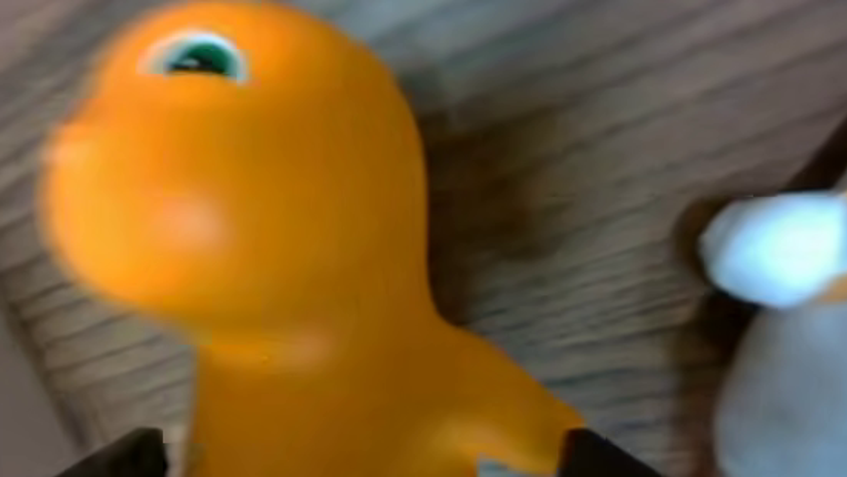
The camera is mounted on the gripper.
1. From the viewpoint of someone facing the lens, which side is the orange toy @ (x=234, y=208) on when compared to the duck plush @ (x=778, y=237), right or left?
right
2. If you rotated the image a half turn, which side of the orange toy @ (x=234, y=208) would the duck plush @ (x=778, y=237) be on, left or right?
left
